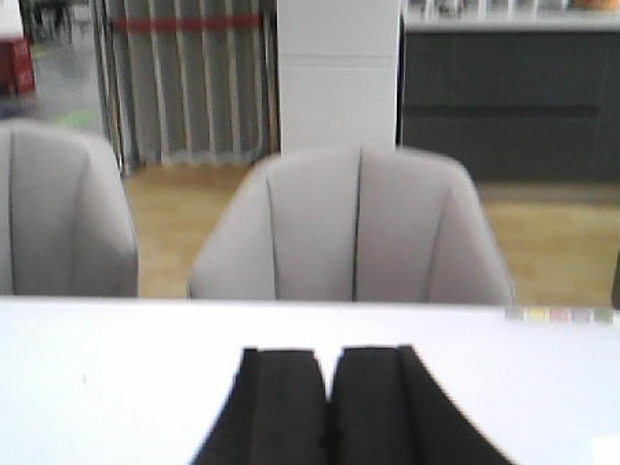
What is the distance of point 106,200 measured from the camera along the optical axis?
3.737 ft

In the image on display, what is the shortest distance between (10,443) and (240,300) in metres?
0.410

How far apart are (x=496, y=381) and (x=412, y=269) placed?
11.20 inches

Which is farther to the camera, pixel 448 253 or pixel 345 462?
pixel 448 253

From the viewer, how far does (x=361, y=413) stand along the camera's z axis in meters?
0.096

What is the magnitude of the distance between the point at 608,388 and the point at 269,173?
22.32 inches

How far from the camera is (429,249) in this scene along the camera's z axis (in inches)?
39.86

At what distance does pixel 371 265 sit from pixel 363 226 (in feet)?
0.202

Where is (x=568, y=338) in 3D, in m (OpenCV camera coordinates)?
(0.322, 0.132, 0.851)

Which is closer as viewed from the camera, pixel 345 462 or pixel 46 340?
pixel 345 462

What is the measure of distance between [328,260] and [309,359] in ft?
3.154

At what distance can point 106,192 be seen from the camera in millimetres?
1147

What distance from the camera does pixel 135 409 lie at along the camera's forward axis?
28.81 inches

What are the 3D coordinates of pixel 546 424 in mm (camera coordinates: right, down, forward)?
(241, 195, 699)

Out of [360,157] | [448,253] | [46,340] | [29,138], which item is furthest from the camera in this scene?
[29,138]

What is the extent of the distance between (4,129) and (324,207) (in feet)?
1.965

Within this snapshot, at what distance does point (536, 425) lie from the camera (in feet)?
2.287

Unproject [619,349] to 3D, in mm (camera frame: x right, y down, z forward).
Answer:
(374, 141, 827)

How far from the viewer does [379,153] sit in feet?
3.572

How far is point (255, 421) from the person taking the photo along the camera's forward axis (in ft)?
0.299

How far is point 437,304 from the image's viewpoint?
1.003 metres

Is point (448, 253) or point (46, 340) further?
point (448, 253)

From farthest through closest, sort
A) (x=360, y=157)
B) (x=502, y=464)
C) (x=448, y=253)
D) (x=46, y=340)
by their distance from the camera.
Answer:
1. (x=360, y=157)
2. (x=448, y=253)
3. (x=46, y=340)
4. (x=502, y=464)
